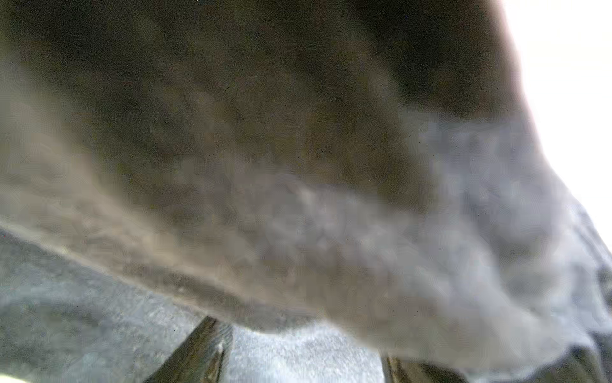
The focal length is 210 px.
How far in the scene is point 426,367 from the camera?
60 millimetres

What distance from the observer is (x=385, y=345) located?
8.7 centimetres

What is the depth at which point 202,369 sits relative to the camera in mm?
69

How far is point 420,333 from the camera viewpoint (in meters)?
0.09

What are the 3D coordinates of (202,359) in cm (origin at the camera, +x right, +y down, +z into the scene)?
(-3.3, 5.0, 6.8)

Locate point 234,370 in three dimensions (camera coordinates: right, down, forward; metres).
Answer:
(-0.037, 0.088, 0.113)

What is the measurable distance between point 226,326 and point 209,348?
0.60 inches

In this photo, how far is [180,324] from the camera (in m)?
0.10

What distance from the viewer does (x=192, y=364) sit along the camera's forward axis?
62 mm

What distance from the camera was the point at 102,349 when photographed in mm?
95

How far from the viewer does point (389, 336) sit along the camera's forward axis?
79mm

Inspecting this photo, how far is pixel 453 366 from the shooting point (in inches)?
3.67

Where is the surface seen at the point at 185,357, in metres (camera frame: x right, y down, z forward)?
(-0.036, 0.046, 0.063)
